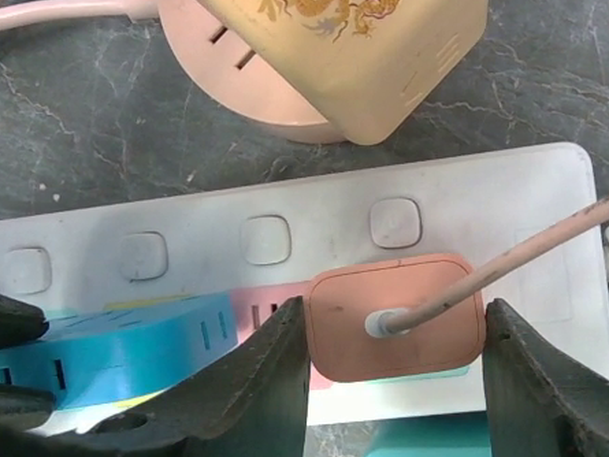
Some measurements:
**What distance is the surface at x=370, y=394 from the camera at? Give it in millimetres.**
179 mm

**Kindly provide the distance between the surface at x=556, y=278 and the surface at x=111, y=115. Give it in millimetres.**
177 mm

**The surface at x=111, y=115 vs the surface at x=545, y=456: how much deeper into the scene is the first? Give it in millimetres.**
169 mm

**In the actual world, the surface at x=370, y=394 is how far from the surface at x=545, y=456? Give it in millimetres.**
106 mm

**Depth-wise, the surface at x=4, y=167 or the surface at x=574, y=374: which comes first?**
the surface at x=574, y=374

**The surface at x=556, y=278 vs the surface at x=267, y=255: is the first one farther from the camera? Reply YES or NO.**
NO

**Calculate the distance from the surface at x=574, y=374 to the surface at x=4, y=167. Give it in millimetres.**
236 mm

